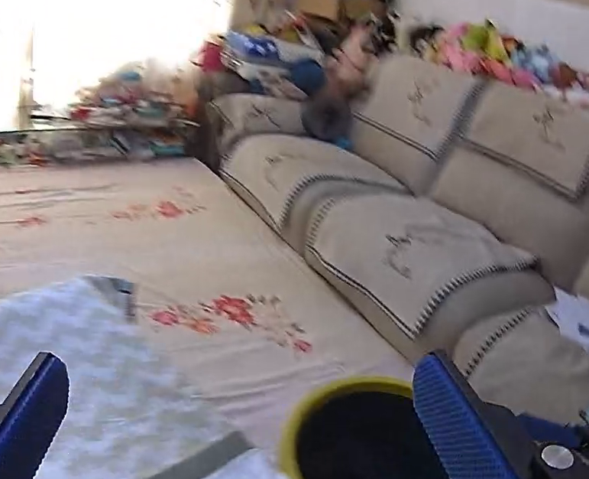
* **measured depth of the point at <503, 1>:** 1.82 m
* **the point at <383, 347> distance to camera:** 1.36 m
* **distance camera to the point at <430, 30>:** 2.15 m
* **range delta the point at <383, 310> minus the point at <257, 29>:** -1.39 m
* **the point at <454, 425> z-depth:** 0.09 m
